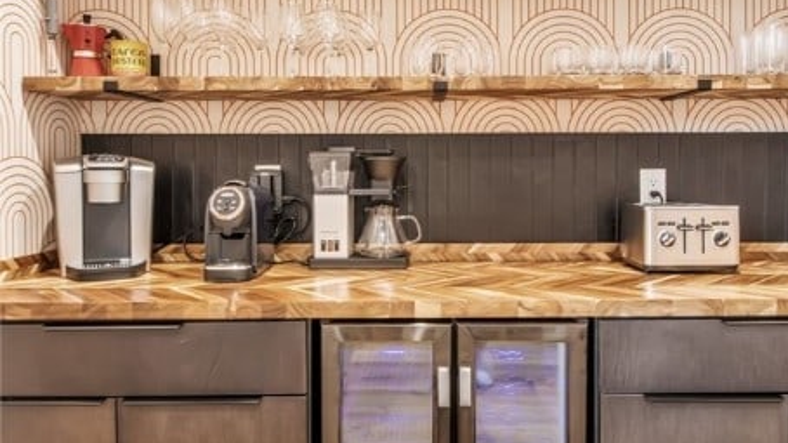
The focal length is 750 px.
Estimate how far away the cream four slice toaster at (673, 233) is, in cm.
218.8
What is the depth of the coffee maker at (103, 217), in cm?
207.2
